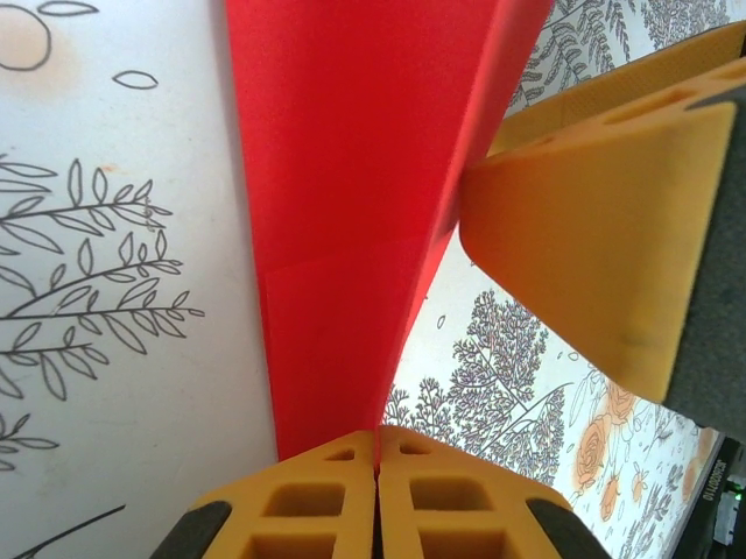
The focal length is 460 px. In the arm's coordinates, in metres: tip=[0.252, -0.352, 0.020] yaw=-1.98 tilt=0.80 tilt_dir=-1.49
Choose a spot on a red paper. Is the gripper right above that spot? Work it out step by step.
Red paper: at (368, 99)
Going straight down, the gripper lands at: (343, 433)
Gap right in the picture ≈ -0.009 m, after correcting for the viewing angle (in raw pixels, the point is right of the landing spot)
Gap up in the picture ≈ 0.066 m
Picture right, in the arm's axes = (cos(yaw), sin(yaw)) = (cos(-1.98), sin(-1.98)) = (-0.398, -0.917)
Picture up, in the arm's axes = (-sin(yaw), cos(yaw)) = (0.917, -0.398)
Move = gap right * picture right + gap up * picture up = -0.009 * (-0.398, -0.917) + 0.066 * (0.917, -0.398) = (0.064, -0.018) m
Target = tip + move = (0.252, -0.352) + (0.064, -0.018) = (0.316, -0.370) m
Distance to move = sqrt(0.064^2 + (-0.018)^2) = 0.066 m
Lined up (within 0.02 m)? 0.066 >= 0.02, so no
